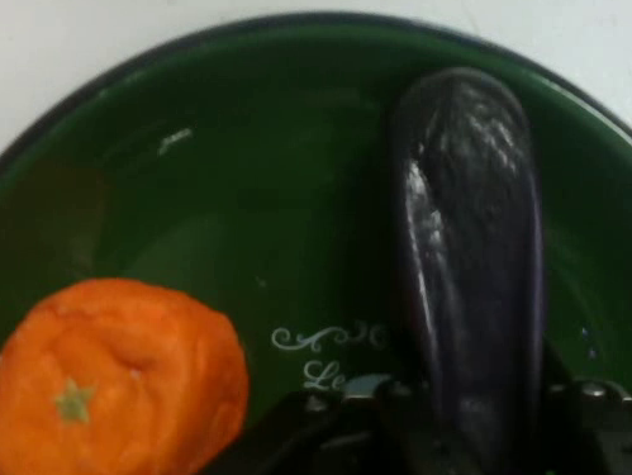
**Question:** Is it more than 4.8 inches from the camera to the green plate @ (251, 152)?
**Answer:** yes

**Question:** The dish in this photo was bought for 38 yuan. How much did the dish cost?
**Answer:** The dish cost 38 yuan.

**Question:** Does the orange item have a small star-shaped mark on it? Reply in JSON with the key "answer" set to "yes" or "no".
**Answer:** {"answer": "yes"}

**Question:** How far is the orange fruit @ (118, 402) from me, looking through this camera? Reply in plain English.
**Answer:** The orange fruit @ (118, 402) sits about 7.0 inches away.

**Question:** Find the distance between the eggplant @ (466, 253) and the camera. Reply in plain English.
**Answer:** It's about 6.2 inches away.

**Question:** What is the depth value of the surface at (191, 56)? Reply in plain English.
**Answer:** I'd estimate 8.1 inches.

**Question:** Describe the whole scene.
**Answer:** A round green dish sits on a pale surface, holding a wrinkled orange fruit on the left and a long, shiny dark purple eggplant on the right. Some light decorative lettering is printed on the dish. Dark gripper parts reach in from the bottom edge.

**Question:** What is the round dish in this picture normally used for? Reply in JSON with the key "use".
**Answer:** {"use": "holding or serving food"}

